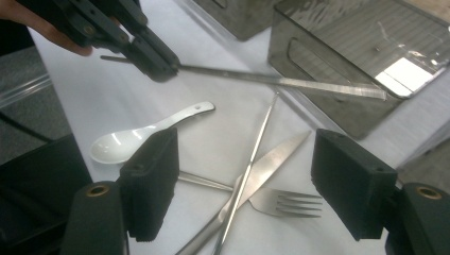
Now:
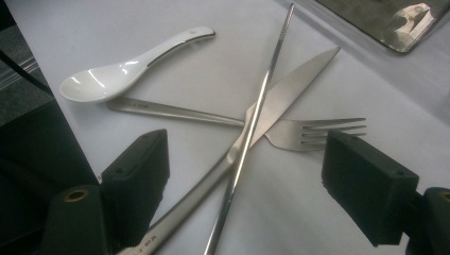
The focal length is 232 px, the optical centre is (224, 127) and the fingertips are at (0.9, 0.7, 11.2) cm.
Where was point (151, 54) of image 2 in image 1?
[165, 125]
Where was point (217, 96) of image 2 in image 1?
[213, 163]
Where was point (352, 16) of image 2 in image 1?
[322, 105]
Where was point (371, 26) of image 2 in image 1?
[336, 115]
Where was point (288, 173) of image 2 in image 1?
[265, 233]
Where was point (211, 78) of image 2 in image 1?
[210, 147]
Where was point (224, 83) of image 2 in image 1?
[220, 152]
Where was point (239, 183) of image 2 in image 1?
[227, 237]
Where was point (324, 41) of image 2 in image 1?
[300, 122]
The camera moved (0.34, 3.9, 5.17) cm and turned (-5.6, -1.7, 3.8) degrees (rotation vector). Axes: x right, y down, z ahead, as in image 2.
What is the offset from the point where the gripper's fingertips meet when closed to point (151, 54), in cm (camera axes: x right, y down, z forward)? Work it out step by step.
Same point in image 1: (165, 125)
Lens distortion: small
Without the rotation = (165, 125) rotated by (5.6, 1.7, -3.8) degrees = (171, 106)
Parallax in y = 106 - 54 = 52 px
Pixels from centre = 106 - 127 = -21 px
Depth = (focal length * move down - pixels from centre * move ahead) / parallax = (232 * 3.9 - (-21) * 5.17) / 52 = (904.8 - (-108.57)) / 52 = 1013.37 / 52 = 19.5 cm
Right of the camera = (x - centre x) * depth / focal length = (151 - 224) * 19.5 / 232 = -6.1 cm
Down from the camera = (y - centre y) * depth / focal length = (54 - 127) * 19.5 / 232 = -6.1 cm
Offset = (right, down, depth) - fingertips = (-6.1, -6.1, 19.5) - (0.9, 0.7, 11.2) = (-7.0, -6.8, 8.3) cm
Between the fingers? no
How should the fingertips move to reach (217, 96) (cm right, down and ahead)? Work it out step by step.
Same point in image 1: (213, 163)
Lens distortion: small
Without the rotation = (213, 163) rotated by (5.6, 1.7, -3.8) degrees = (222, 140)
Parallax in y = 140 - 96 = 44 px
Pixels from centre = 140 - 127 = 13 px
Depth = (focal length * move down - pixels from centre * move ahead) / parallax = (232 * 3.9 - 13 * 5.17) / 44 = (904.8 - 67.21) / 44 = 837.59 / 44 = 19.0 cm
Right of the camera = (x - centre x) * depth / focal length = (217 - 224) * 19.0 / 232 = -0.6 cm
Down from the camera = (y - centre y) * depth / focal length = (96 - 127) * 19.0 / 232 = -2.5 cm
Offset = (right, down, depth) - fingertips = (-0.6, -2.5, 19.0) - (0.9, 0.7, 11.2) = (-1.5, -3.2, 7.8) cm
Between the fingers? no
